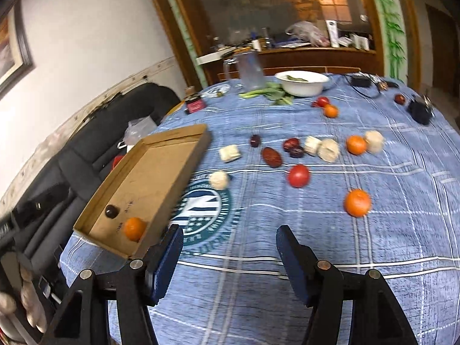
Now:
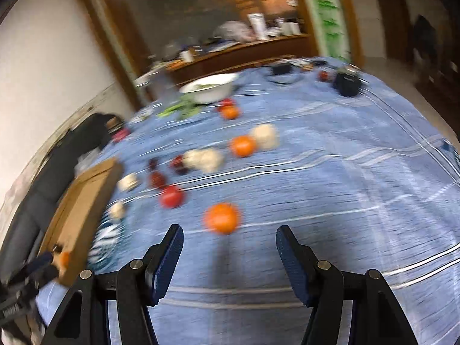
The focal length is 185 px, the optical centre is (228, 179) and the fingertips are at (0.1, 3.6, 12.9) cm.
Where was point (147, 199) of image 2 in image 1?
[260, 174]
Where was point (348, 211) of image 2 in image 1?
[432, 212]
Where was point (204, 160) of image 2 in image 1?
[325, 149]
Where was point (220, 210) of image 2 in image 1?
[360, 194]
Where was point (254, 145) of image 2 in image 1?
[367, 146]
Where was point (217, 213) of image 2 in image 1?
[358, 197]
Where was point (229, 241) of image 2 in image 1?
[360, 222]
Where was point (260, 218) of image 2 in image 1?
[380, 207]
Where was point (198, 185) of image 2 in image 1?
[320, 171]
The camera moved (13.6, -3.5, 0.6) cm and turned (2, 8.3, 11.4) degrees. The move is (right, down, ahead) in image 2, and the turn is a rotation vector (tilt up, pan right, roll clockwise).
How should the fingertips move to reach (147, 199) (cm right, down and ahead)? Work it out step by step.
Same point in image 1: (260, 174)
Lens distortion: too large to triangulate
Depth: about 28.0 cm
Right of the camera: about -13.3 cm
Down from the camera: about 3.4 cm
From the fingertips = (right, down, depth) - fingertips = (-13.3, 3.4, 28.0) - (0.1, 3.6, 12.9) = (-13.4, -0.2, 15.1) cm
Between the fingers? no
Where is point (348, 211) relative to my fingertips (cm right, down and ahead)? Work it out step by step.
Same point in image 1: (432, 212)
Lens distortion: too large to triangulate
Depth: about 15.5 cm
Right of the camera: about 12.0 cm
Down from the camera: about 3.2 cm
From the fingertips = (right, down, depth) - fingertips = (12.0, 3.2, 15.5) - (0.1, 3.6, 12.9) = (11.9, -0.4, 2.6) cm
Between the fingers? no
